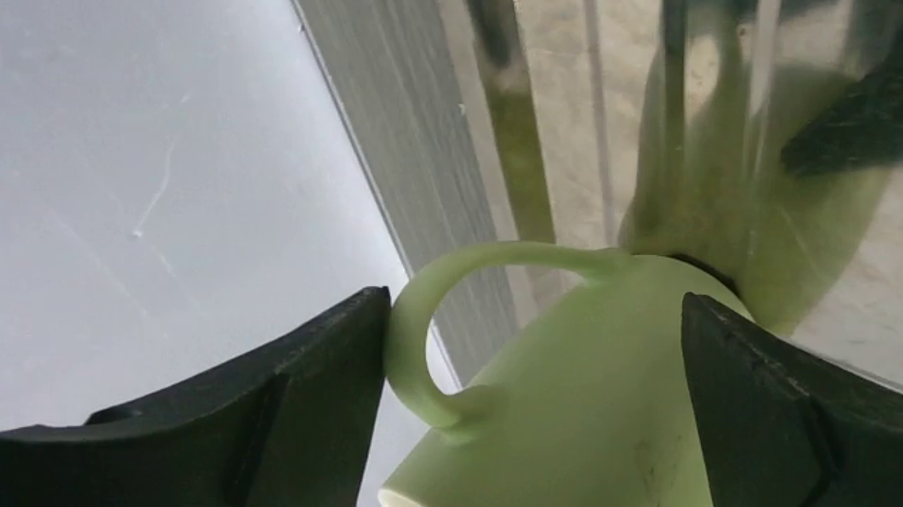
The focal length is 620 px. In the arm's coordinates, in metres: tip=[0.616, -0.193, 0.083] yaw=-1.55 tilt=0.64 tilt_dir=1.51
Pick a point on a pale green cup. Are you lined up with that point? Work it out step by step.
Pale green cup: at (551, 474)
Where the gripper would land, going straight down: (535, 299)
Error right in the image ≈ 0.028 m
Error up in the image ≈ -0.004 m
Image right, in the arm's axes = (cos(yaw), sin(yaw)) = (cos(-1.55), sin(-1.55)) = (0.021, -1.000)
Image up, in the arm's axes = (-sin(yaw), cos(yaw)) = (1.000, 0.021)
Move = error right * image right + error up * image up = 0.028 * (0.021, -1.000) + (-0.004) * (1.000, 0.021) = (-0.003, -0.028) m
New position = tip + move = (0.616, -0.193) + (-0.003, -0.028) = (0.613, -0.221) m
Distance to move = sqrt((-0.003)^2 + (-0.028)^2) = 0.028 m
Lined up (within 0.02 m)? 0.028 >= 0.02, so no
